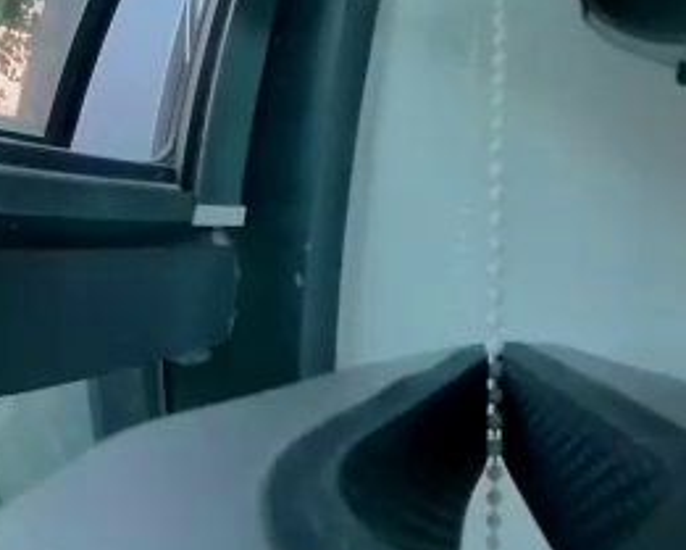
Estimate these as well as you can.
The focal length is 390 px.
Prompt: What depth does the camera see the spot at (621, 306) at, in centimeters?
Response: The camera is 17.1 centimeters from the spot at (621, 306).

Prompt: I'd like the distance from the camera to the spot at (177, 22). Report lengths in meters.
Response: About 0.281 meters from the camera.

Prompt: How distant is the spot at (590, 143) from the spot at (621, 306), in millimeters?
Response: Roughly 88 millimeters in a straight line.

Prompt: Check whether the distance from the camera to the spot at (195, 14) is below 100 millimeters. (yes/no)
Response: no

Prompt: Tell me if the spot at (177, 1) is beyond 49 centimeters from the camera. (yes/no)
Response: no

